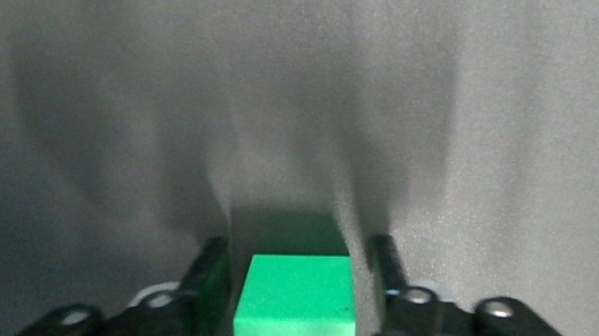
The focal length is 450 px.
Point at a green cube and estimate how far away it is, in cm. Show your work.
Pixel: (294, 319)
Edges: (234, 318), (354, 318)
Size in pixels = 354 − 234 = 120 px
True size ≈ 3.2 cm
Depth = focal length × true size / size in pixels = 450 × 3.2 / 120 = 12.0 cm
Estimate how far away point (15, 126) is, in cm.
15.1
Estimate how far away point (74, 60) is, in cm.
14.5
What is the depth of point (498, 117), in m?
0.147
